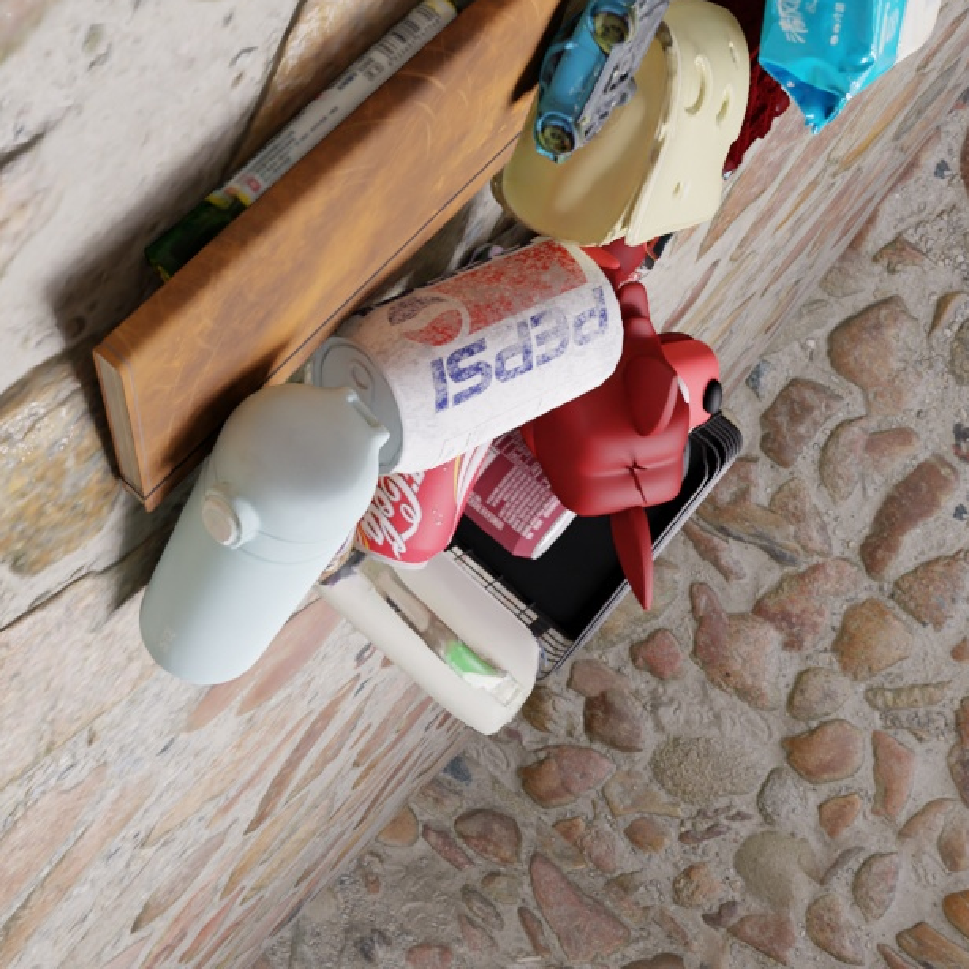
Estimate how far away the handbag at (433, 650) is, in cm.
87.8
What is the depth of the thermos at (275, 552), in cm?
62.8
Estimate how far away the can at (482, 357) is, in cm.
67.2
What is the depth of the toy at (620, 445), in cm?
80.2
